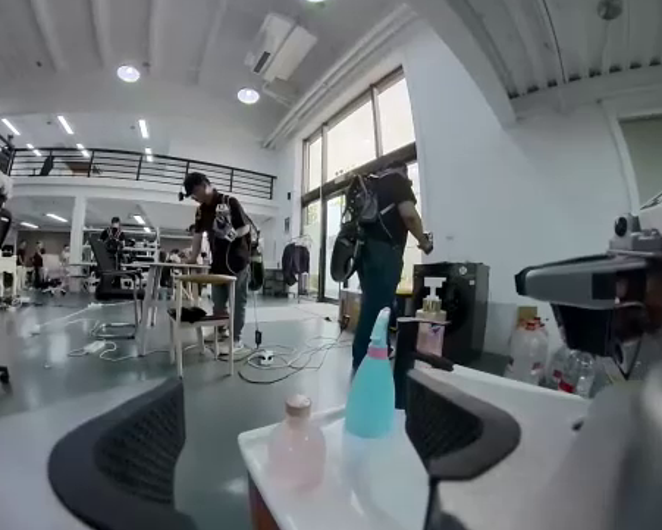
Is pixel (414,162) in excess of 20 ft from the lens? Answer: no
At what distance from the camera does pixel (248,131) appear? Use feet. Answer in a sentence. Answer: From where the picture was taken, pixel (248,131) is about 20 ft away.
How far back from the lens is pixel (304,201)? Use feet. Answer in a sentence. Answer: In camera coordinates, pixel (304,201) has a depth of 19 ft.
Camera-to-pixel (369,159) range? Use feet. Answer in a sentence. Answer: From the viewpoint of this photo, pixel (369,159) is 14 ft away.
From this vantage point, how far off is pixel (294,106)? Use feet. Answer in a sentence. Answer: From the viewpoint of this photo, pixel (294,106) is 16 ft away.
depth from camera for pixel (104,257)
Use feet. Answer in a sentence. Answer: Pixel (104,257) appears at a camera distance of 5 ft.
